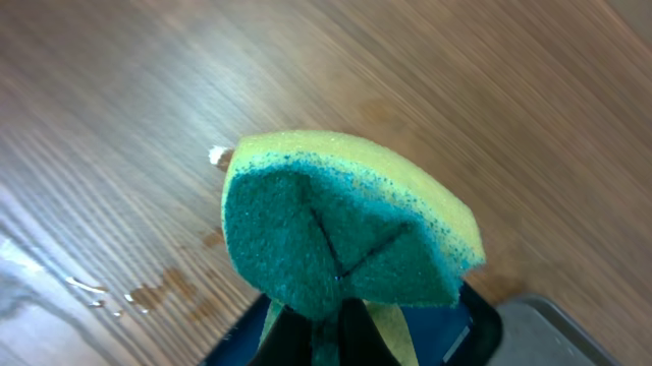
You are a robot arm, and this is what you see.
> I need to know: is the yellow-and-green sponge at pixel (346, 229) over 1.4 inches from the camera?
Yep.
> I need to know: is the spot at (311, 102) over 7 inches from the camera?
Yep.
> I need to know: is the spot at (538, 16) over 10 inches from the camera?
Yep.
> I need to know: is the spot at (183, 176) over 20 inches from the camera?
Nope.
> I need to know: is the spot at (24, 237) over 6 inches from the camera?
Yep.
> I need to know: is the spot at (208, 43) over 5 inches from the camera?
Yep.
